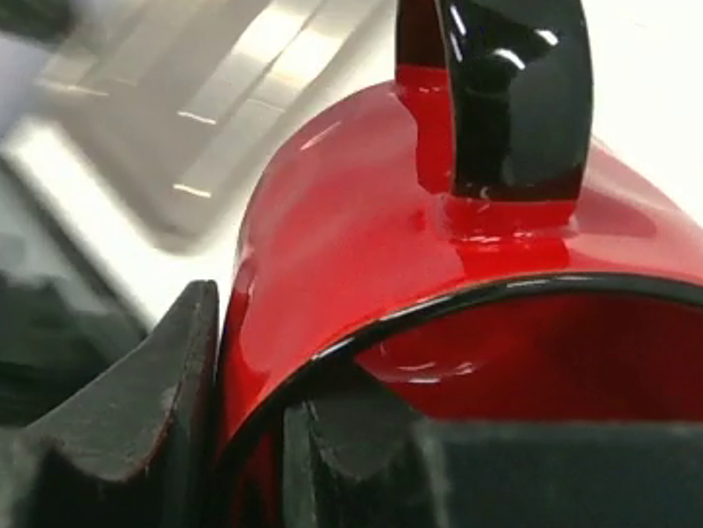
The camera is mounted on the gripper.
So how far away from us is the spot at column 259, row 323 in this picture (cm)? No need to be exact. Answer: 10 centimeters.
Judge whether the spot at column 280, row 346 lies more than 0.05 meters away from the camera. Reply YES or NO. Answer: YES.
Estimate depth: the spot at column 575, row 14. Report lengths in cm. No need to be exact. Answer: 8 centimeters.
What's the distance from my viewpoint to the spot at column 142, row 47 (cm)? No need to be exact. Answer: 62 centimeters.
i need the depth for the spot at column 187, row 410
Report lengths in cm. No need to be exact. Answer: 9 centimeters.
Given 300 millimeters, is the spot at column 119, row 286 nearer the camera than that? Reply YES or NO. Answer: NO.
